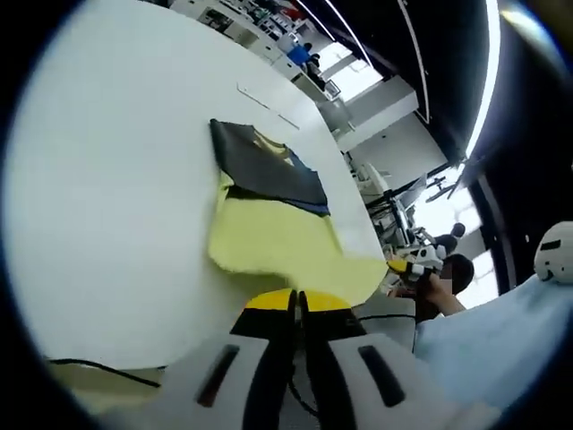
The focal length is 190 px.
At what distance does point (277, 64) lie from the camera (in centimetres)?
189.4

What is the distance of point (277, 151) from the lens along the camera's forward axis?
0.46 metres

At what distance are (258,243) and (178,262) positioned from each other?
0.412ft

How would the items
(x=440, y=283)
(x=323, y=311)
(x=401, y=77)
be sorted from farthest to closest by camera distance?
1. (x=401, y=77)
2. (x=440, y=283)
3. (x=323, y=311)

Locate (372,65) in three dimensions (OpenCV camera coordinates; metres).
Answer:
(2.402, -4.554, 4.258)

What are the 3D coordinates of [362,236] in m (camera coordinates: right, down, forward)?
(0.255, 0.095, 0.689)

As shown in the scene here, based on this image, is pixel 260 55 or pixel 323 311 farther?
pixel 260 55

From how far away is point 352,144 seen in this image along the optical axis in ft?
14.82

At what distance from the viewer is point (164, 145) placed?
220 mm

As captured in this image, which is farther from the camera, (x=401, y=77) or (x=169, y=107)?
(x=401, y=77)

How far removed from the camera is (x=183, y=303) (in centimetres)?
16.1

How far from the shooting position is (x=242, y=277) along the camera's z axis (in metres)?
0.24

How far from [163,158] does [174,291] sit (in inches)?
7.06

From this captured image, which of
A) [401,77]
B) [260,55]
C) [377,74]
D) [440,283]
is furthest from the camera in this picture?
[377,74]

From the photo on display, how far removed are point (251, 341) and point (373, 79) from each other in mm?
6370

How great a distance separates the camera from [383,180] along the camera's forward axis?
9.546 feet

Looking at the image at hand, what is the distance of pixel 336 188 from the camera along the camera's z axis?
2.223 ft

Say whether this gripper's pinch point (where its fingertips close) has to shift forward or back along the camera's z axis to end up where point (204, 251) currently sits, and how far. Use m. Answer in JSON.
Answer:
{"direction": "forward", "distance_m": 0.088}

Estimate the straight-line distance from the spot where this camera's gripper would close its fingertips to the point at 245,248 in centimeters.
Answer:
14.8

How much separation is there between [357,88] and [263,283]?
6.10m

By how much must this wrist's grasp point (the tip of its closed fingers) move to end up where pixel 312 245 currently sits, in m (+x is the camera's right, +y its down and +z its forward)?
(0.037, 0.021, 0.264)

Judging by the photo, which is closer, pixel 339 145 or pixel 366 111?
pixel 366 111

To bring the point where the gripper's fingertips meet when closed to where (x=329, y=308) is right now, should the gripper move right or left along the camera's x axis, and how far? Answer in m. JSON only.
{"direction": "right", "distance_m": 0.021}

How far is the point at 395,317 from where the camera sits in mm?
272

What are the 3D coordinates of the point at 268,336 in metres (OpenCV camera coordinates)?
(-0.012, 0.053, 0.067)

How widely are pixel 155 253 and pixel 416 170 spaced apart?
5339 mm

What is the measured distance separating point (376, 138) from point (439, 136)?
6.160 ft
